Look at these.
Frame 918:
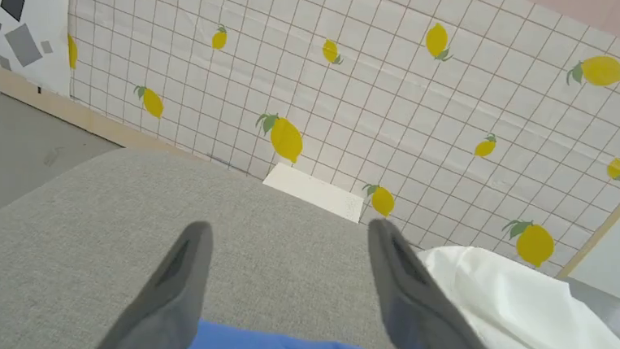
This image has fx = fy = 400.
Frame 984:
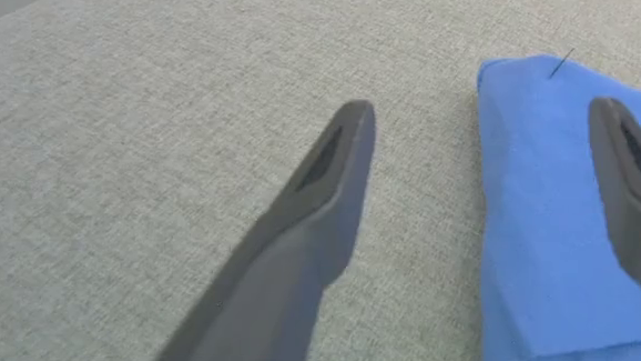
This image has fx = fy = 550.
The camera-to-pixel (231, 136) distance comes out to 19.6 centimeters.
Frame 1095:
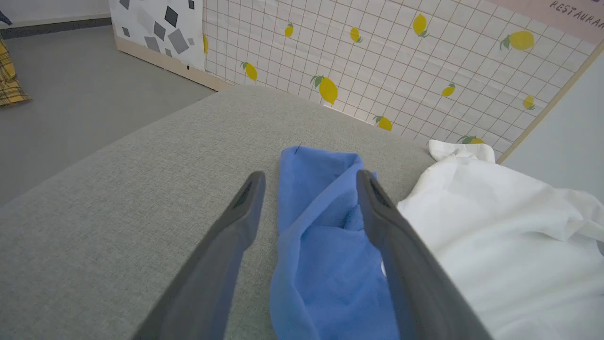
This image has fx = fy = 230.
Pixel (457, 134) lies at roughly 79.7 centimeters from the camera.
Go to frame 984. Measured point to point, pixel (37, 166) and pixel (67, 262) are 3.6 centimeters apart.
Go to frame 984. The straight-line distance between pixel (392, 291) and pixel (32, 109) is 13.0 centimeters.
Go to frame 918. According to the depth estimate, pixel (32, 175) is 79.6 centimeters from the camera.
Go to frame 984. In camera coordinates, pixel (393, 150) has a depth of 19.7 centimeters.
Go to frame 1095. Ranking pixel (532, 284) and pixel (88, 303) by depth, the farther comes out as pixel (532, 284).
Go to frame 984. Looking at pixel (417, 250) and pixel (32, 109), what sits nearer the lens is pixel (417, 250).
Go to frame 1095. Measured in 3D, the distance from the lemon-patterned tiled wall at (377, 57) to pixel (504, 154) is 54.5 centimeters.
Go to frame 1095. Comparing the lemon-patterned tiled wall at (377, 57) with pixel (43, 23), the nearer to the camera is the lemon-patterned tiled wall at (377, 57).
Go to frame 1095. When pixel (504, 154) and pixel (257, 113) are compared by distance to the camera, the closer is pixel (257, 113).
